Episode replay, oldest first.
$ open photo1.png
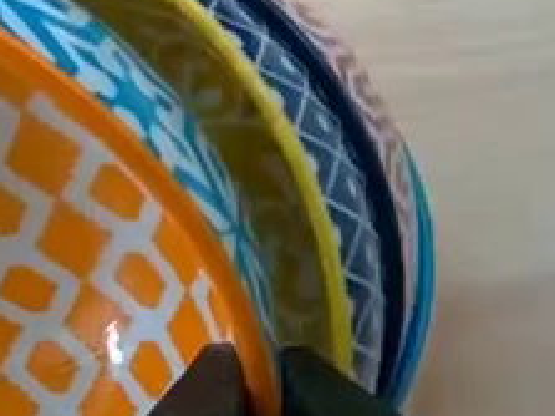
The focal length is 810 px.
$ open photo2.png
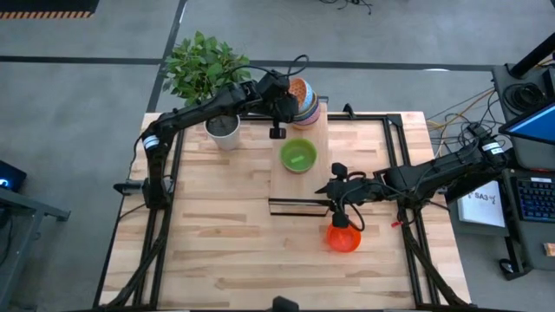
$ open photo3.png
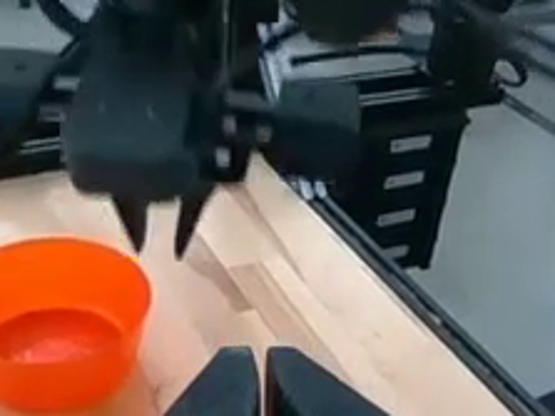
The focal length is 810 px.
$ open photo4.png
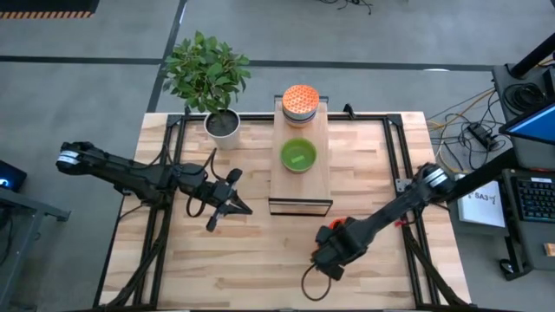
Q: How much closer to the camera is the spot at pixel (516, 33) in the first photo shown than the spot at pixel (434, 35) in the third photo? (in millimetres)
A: 614 millimetres
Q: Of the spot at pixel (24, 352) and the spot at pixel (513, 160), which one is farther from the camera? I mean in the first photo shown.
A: The spot at pixel (513, 160)
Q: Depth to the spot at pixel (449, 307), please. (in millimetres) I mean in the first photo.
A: 202 millimetres
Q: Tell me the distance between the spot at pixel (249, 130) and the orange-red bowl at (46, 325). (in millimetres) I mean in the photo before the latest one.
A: 209 millimetres
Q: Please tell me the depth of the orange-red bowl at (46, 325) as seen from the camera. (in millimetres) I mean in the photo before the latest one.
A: 484 millimetres
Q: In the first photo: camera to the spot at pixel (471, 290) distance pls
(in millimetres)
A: 202 millimetres
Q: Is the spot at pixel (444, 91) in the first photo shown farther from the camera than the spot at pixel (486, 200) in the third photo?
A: No
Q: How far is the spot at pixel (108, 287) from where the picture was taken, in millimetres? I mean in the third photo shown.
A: 491 millimetres
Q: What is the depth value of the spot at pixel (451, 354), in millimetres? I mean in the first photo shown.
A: 198 millimetres
